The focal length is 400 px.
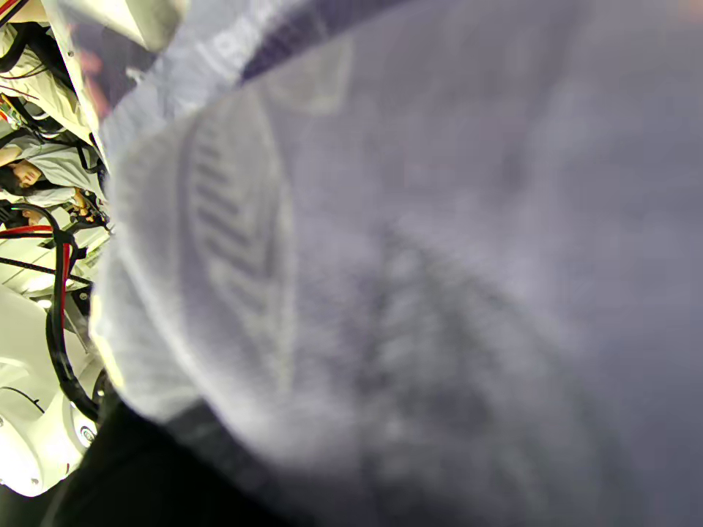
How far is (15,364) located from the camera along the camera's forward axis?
9.36 inches

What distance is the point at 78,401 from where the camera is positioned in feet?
0.691

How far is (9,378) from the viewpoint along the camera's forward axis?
0.771ft

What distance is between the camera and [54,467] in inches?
8.99
